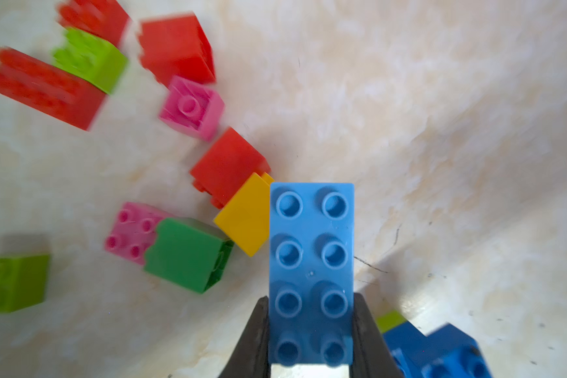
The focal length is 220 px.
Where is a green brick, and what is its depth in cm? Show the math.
Pixel: (88, 57)
Opposite edges: (80, 77), (100, 38)
Span in pixels = √((100 − 80)² + (77 − 38)²) = 44 px
Actual span ≈ 3.1 cm
Depth = focal length × actual span ÷ span in pixels = 220 × 3.1 ÷ 44 = 15.5 cm
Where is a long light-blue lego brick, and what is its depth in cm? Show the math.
Pixel: (312, 209)
Opposite edges: (270, 274), (353, 274)
Span in pixels = 353 − 270 = 83 px
Actual span ≈ 3.1 cm
Depth = focal length × actual span ÷ span in pixels = 220 × 3.1 ÷ 83 = 8.2 cm
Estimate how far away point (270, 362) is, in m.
0.08
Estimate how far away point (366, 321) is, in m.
0.07
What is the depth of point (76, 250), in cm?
15.8
